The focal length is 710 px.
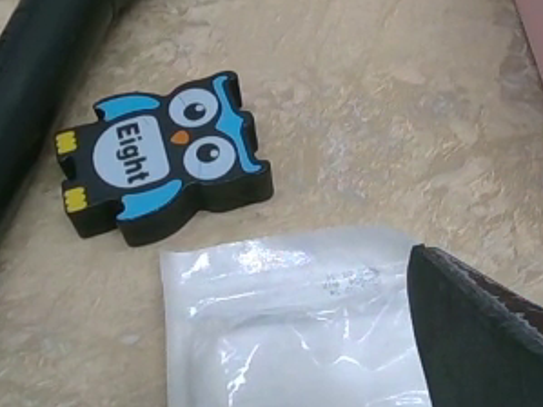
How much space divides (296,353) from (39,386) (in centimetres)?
8.2

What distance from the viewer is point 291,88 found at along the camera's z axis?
272 mm

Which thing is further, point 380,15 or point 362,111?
point 380,15

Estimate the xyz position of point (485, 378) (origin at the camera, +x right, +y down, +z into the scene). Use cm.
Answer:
(3.2, 2.6, 10.8)

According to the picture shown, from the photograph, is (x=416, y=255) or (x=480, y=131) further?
(x=480, y=131)

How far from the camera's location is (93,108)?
9.92 inches

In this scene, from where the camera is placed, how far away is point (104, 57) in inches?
11.33

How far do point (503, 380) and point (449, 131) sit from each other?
0.165 m

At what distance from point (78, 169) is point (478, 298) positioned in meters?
0.158

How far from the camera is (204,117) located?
0.244 metres

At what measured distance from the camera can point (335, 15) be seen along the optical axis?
0.952 feet

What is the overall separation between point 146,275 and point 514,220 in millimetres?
122

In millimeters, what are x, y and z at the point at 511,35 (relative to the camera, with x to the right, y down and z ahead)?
(94, -66, 277)

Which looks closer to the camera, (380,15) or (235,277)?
(235,277)

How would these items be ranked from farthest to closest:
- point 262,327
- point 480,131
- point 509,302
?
1. point 480,131
2. point 262,327
3. point 509,302

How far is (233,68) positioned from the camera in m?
0.279

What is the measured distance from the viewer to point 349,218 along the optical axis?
9.47 inches

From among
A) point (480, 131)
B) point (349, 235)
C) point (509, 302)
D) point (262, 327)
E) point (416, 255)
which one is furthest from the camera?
point (480, 131)

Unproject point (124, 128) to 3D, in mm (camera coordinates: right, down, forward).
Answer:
(-52, -26, 245)

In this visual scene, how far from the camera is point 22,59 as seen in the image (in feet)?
0.806

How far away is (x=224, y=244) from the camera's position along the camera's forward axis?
230 millimetres

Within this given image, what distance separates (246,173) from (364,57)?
3.12 inches

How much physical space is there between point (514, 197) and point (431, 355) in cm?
12.1
